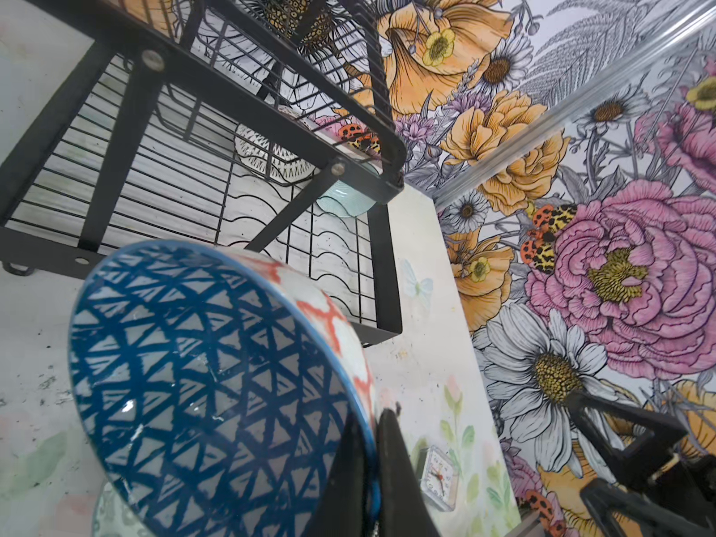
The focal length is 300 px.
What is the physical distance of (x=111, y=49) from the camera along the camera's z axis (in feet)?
0.417

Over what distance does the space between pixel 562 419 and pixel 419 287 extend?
380mm

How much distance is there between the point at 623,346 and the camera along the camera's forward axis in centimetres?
54.5

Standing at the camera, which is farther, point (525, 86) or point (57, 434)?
point (525, 86)

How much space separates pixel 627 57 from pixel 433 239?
53.2 cm

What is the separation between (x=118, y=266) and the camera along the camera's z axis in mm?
104

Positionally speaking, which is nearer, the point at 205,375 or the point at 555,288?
the point at 205,375

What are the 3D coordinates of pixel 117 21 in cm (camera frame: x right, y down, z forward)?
(-9.4, -9.0, 11.9)

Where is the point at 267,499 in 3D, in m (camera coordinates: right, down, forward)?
(-0.037, 0.088, 0.129)

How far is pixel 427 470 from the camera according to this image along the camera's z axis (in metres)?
0.433

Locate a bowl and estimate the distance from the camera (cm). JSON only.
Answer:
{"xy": [213, 385], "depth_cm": 14.4}

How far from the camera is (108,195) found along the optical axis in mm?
194

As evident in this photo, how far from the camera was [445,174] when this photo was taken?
841 millimetres

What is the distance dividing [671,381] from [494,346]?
1.004 feet

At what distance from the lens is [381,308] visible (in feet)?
1.563

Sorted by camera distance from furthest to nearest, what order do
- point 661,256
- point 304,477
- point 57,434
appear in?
point 661,256, point 57,434, point 304,477

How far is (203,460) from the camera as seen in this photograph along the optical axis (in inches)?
5.36

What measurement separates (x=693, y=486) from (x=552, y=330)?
0.463 metres
